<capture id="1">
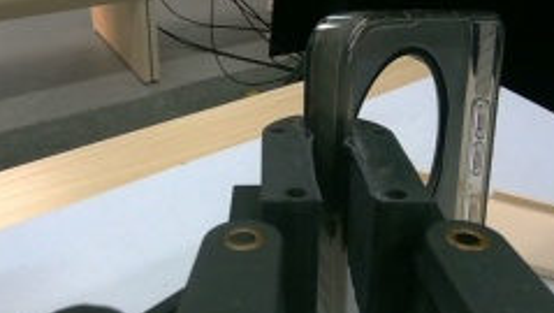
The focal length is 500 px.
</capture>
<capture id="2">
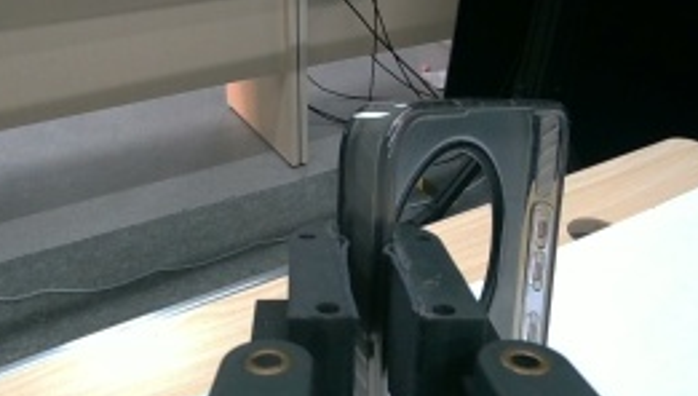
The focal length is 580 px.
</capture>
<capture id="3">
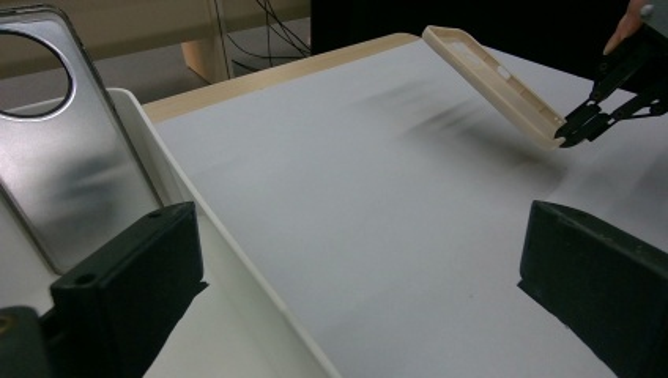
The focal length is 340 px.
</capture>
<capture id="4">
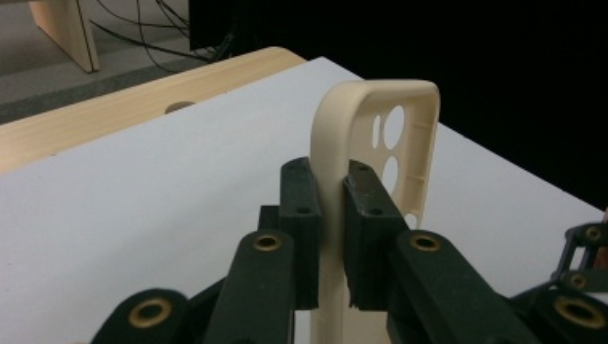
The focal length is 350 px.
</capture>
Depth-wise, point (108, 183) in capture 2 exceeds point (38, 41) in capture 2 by 18.5 in.
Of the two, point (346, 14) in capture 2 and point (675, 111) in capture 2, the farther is point (346, 14) in capture 2.
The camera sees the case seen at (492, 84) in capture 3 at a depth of 13.2 in.
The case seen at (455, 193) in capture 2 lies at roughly 64.2 in from the camera.
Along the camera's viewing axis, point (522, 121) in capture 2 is 4.6 in out.
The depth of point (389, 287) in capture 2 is 3.8 in.
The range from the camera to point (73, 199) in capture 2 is 68.2 in.
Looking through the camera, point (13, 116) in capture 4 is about 49.2 in away.
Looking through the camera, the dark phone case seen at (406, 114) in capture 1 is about 21.5 in away.
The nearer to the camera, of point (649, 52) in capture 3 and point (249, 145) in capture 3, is point (649, 52) in capture 3.
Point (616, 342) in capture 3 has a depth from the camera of 2.7 in.
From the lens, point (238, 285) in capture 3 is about 6.9 in away.
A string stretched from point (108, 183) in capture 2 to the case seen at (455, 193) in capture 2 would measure 42.5 in.
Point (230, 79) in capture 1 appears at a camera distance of 75.6 in.
